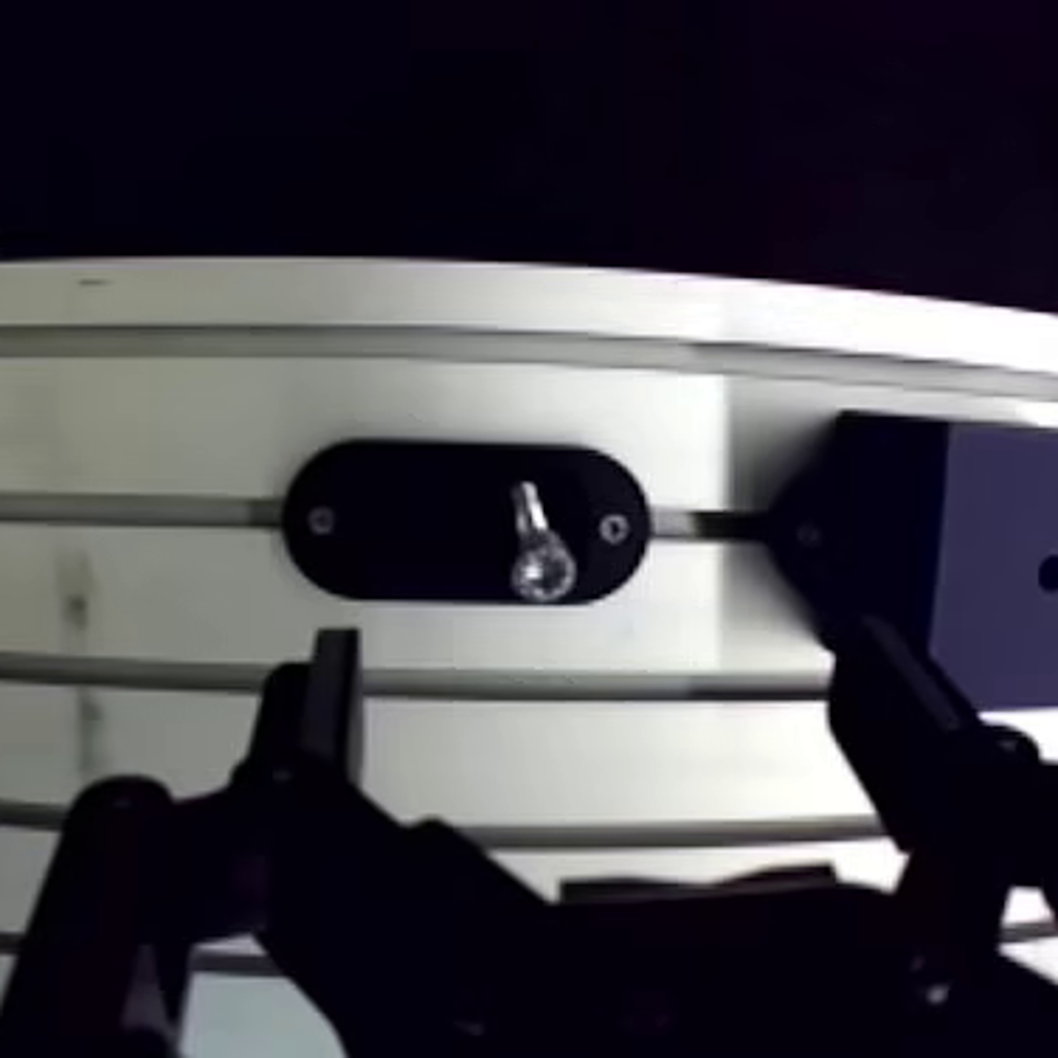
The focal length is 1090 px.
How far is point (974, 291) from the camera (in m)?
0.308
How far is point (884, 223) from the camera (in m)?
0.305
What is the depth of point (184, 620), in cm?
31.7
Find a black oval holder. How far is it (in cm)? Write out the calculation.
Position in the image: (398, 505)
Endpoints: (282, 517), (651, 527)
Apparent size = sqrt((651 - 282)^2 + (527 - 517)^2) = 369 px
Real size ≈ 10.5 cm
Distance = focal length * real size / apparent size = 1090 * 10.5 / 369 = 31.0 cm
